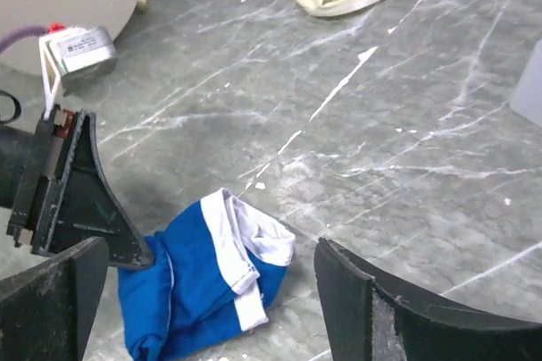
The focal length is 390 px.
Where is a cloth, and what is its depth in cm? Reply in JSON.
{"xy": [195, 299], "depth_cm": 27.3}
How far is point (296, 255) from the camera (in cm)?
29.3
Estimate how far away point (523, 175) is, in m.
0.27
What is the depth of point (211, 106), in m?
0.39
